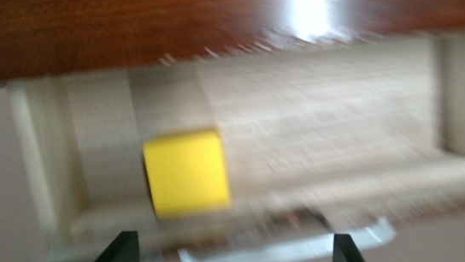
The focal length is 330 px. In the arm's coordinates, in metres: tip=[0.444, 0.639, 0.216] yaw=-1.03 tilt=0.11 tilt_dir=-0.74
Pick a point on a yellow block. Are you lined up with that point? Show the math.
Yellow block: pixel (184, 162)
Going straight down, the gripper lands at: (233, 188)
Error right in the image ≈ -0.033 m
Error up in the image ≈ 0.028 m
Image right, in the arm's axes = (cos(yaw), sin(yaw)) = (cos(-1.03), sin(-1.03)) = (0.515, -0.857)
Image up, in the arm's axes = (-sin(yaw), cos(yaw)) = (0.857, 0.515)
Move = error right * image right + error up * image up = -0.033 * (0.515, -0.857) + 0.028 * (0.857, 0.515) = (0.007, 0.043) m
Goal = tip + move = (0.444, 0.639) + (0.007, 0.043) = (0.451, 0.682) m
Distance to move = sqrt(0.007^2 + 0.043^2) = 0.044 m
Lined up (within 0.02 m)? 0.044 >= 0.02, so no
